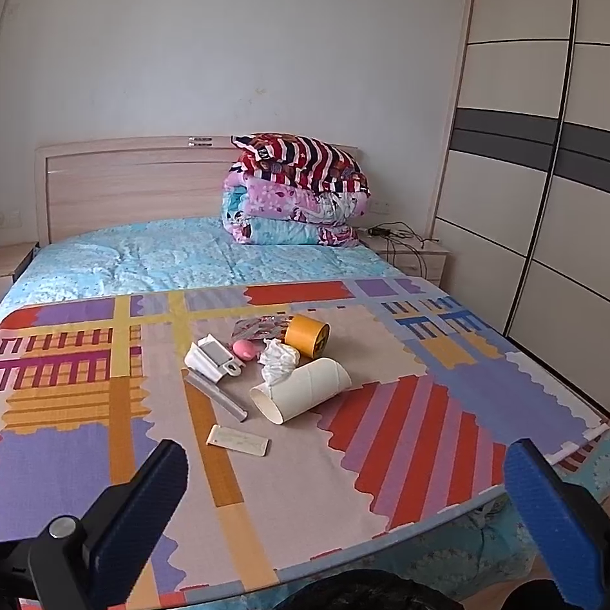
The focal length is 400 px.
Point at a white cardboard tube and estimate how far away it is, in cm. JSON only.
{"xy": [305, 391], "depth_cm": 40.3}
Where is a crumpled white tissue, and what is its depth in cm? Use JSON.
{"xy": [280, 360], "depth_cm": 45.6}
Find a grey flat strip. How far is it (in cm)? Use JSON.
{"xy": [218, 397], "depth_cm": 40.3}
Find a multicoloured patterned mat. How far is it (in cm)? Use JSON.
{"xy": [79, 475], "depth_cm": 27.8}
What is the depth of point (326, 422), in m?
0.407
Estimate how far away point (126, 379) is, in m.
0.402
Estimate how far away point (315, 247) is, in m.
1.825
